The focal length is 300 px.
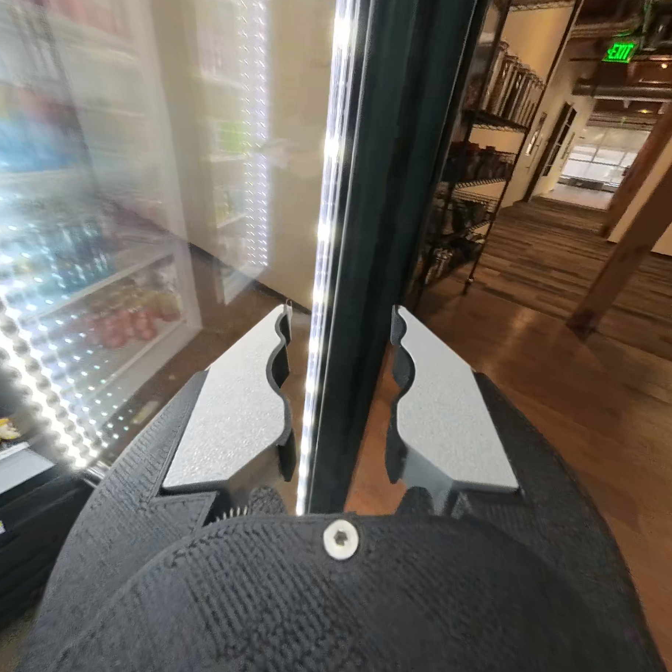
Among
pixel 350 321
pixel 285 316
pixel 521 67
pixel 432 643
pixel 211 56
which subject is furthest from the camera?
pixel 521 67

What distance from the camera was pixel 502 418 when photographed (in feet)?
0.25

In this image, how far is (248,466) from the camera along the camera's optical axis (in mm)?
66

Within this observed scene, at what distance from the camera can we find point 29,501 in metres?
0.71

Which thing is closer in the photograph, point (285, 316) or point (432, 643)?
point (432, 643)

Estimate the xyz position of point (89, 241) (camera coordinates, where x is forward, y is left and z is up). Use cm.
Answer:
(45.3, 37.1, 14.4)

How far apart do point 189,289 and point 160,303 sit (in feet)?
0.32

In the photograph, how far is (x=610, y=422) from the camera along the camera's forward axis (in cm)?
165.6

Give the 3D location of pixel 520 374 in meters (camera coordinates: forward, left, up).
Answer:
(1.929, -1.220, -0.249)

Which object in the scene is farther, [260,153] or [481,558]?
[260,153]

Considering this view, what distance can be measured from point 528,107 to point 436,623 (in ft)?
8.75

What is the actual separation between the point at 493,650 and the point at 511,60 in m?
2.09

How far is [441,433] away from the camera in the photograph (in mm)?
72

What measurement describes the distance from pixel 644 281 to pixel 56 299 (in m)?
5.60

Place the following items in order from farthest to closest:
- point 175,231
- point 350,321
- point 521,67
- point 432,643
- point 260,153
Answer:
1. point 521,67
2. point 175,231
3. point 260,153
4. point 350,321
5. point 432,643

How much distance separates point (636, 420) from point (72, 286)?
2558 mm

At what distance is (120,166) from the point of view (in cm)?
31.8

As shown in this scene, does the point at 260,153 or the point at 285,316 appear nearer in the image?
the point at 285,316

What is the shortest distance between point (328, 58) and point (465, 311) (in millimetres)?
2334

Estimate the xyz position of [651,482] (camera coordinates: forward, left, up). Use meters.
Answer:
(1.370, -1.490, -0.686)

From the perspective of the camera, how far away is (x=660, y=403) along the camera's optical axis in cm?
183.2

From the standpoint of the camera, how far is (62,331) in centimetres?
50.4

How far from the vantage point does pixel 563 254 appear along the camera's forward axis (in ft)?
14.68
